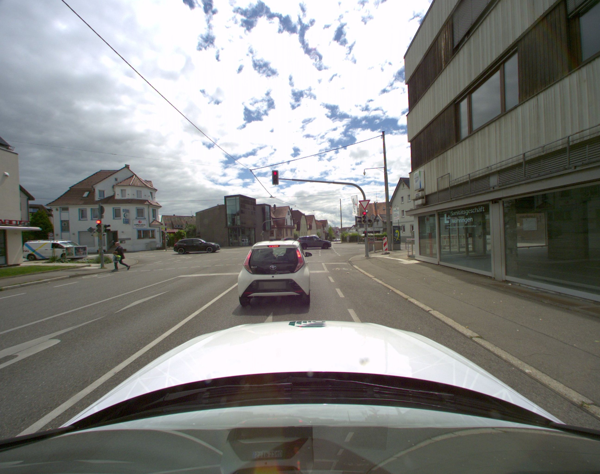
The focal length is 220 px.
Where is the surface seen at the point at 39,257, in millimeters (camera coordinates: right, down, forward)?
(-27553, 2271, 23352)

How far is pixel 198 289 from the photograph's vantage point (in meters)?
7.06

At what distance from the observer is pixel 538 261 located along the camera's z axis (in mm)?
8524

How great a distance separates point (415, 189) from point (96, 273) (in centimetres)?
1787

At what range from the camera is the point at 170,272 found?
37.6 feet

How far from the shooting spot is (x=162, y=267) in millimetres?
14610

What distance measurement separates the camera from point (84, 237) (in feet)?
112

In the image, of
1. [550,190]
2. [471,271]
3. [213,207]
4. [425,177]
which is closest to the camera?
[550,190]

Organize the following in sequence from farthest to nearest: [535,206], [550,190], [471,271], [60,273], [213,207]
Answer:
[213,207]
[535,206]
[60,273]
[471,271]
[550,190]

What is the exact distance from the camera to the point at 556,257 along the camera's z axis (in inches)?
353

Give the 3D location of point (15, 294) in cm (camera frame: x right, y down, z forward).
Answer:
(-1015, 202, 789)

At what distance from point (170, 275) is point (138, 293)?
373 cm

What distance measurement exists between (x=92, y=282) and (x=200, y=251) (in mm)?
15730

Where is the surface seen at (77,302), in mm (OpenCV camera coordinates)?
(-6261, 1816, 6195)

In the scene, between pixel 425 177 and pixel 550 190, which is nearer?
pixel 550 190

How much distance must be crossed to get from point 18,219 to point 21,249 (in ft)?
6.54

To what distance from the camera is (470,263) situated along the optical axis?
791 cm

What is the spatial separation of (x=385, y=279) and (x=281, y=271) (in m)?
4.40

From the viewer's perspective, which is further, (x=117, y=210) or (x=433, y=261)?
(x=117, y=210)

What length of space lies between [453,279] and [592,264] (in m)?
4.75

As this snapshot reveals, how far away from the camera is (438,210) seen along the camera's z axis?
944 cm

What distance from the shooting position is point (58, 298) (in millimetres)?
6789

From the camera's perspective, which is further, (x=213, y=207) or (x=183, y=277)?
(x=213, y=207)
